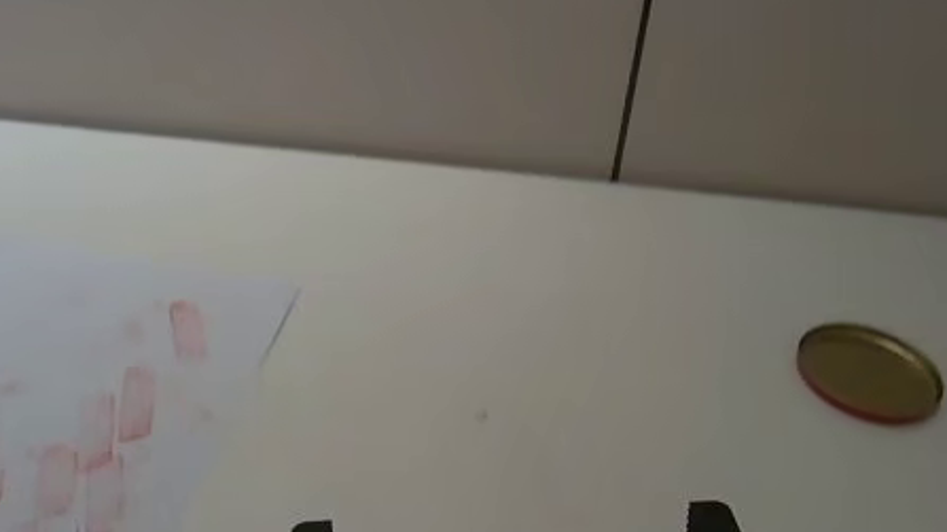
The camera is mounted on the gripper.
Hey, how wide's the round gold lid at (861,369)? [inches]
2.5
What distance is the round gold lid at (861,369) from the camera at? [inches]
14.9
